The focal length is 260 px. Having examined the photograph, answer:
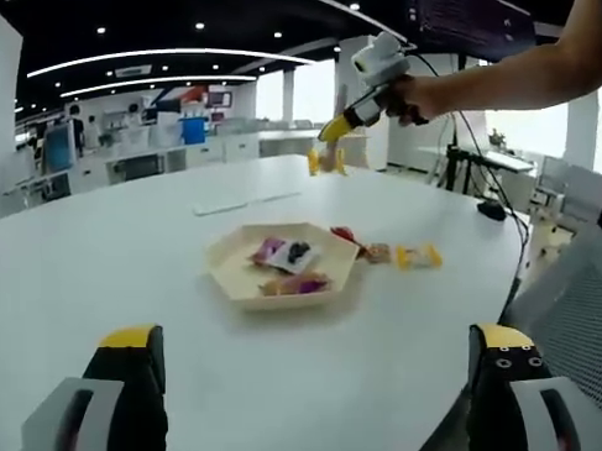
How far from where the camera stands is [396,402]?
178 millimetres

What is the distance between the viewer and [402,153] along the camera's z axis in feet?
15.645

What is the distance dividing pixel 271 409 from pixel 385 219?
476 mm

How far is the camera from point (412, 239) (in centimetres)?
47.3

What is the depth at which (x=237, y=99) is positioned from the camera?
587.0cm

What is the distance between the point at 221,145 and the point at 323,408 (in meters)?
2.580

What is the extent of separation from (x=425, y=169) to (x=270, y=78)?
409.8cm

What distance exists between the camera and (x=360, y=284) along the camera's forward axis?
1.137 feet

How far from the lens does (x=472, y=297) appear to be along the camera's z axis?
30.0 cm

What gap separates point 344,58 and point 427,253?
15.348 ft

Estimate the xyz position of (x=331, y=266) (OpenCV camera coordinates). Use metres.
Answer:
(0.045, 0.059, 0.376)

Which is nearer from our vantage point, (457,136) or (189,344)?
(189,344)

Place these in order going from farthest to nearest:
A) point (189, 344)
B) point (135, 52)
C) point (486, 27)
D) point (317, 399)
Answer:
1. point (135, 52)
2. point (486, 27)
3. point (189, 344)
4. point (317, 399)

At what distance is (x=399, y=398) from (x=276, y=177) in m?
0.827

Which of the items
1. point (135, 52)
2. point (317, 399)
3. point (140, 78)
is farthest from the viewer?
point (140, 78)

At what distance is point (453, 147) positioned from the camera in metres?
0.827

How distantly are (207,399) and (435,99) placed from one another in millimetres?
462

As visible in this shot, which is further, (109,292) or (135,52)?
(135,52)

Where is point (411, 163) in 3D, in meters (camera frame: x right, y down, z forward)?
(2.136, -1.199, 4.678)

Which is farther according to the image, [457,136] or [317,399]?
[457,136]

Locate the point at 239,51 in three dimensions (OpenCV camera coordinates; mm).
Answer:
(-1358, -3649, 4519)

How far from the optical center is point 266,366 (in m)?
0.223

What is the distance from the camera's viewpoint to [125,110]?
5.189 metres
